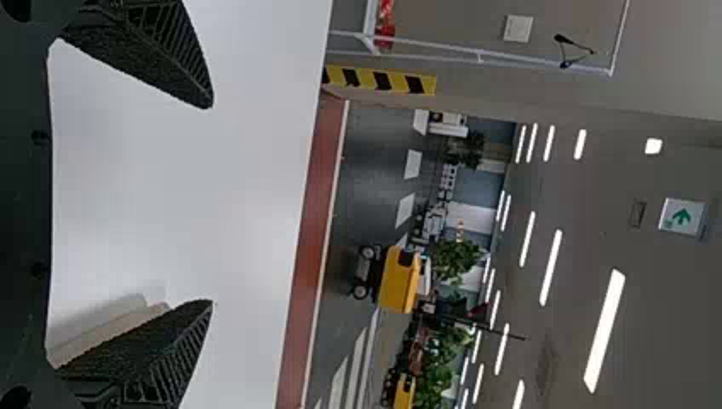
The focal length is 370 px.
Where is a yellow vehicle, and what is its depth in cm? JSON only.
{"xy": [389, 282], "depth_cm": 438.4}
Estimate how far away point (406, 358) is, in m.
11.16
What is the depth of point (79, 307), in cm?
26.3
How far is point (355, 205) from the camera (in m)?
4.21
